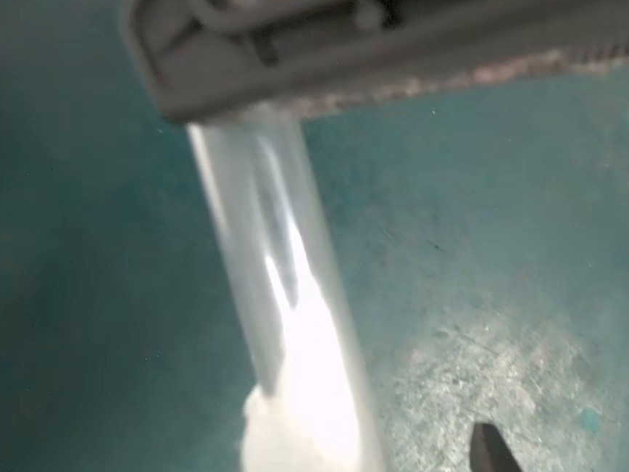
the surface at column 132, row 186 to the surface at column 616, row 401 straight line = 256 millimetres.
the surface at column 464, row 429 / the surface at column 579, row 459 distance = 61 millimetres.
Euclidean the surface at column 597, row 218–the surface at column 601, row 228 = 6 millimetres.
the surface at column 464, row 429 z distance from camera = 230 millimetres.
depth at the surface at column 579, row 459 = 231 millimetres.
